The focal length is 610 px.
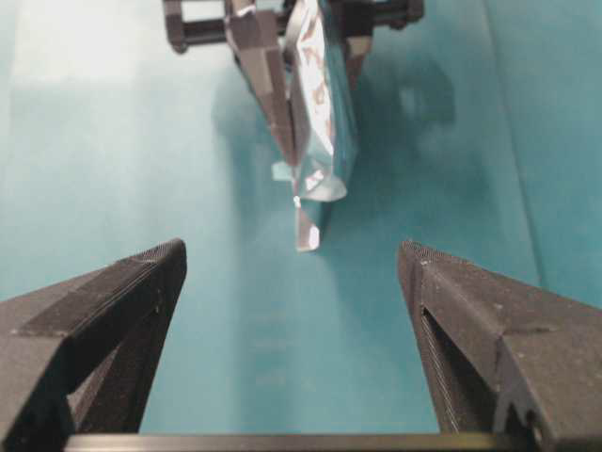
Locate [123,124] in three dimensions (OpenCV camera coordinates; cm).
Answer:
(-11.4, -7.3, 40.3)

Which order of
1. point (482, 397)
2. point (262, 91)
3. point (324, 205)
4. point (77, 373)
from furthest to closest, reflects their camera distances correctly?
point (324, 205), point (262, 91), point (482, 397), point (77, 373)

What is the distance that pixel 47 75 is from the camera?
1.361ft

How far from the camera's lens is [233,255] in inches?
14.76

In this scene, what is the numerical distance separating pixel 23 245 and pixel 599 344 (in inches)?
14.32

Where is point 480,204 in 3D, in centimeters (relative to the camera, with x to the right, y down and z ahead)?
(11.4, -1.9, 38.1)

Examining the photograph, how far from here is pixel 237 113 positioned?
1.322ft

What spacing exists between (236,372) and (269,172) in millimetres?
126

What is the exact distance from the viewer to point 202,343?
14.17 inches

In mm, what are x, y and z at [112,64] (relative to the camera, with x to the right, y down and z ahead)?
(-126, -116, 416)

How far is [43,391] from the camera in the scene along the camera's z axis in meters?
0.086

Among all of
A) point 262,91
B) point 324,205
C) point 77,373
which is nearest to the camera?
point 77,373

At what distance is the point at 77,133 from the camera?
40.2cm

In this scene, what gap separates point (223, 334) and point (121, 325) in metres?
0.251

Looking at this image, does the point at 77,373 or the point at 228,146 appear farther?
the point at 228,146

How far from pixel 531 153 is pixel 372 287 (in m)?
0.136

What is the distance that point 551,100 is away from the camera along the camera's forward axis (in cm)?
40.0

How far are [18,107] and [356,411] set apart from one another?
294mm

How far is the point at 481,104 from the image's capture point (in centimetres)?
40.1

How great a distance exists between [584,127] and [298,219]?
0.638ft

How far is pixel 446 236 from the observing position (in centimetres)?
37.5
